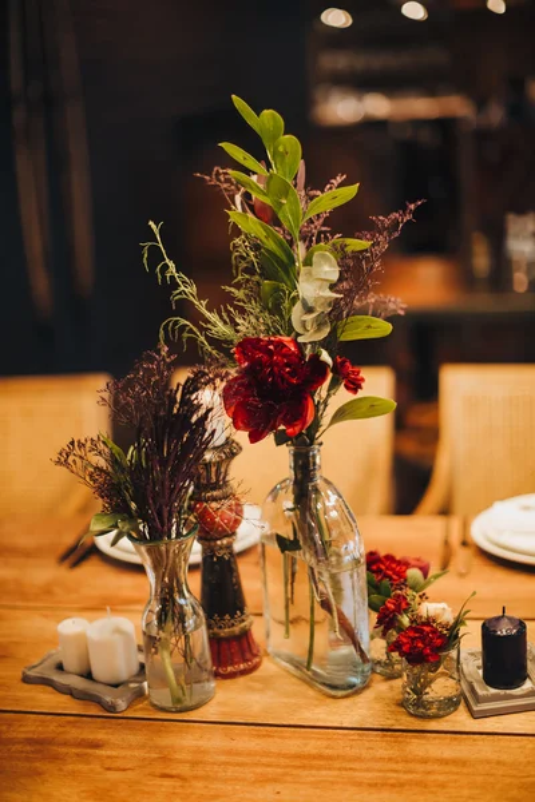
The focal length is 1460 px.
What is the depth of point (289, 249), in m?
1.435
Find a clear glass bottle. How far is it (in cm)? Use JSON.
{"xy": [314, 580], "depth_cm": 147.5}
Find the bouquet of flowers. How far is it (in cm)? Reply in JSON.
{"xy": [292, 325], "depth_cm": 145.2}
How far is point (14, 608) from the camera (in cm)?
173.5
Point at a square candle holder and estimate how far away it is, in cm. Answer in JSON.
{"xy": [86, 683], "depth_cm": 152.0}
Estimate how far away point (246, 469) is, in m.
2.285
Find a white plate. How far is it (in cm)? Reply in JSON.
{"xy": [240, 543], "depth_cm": 185.4}
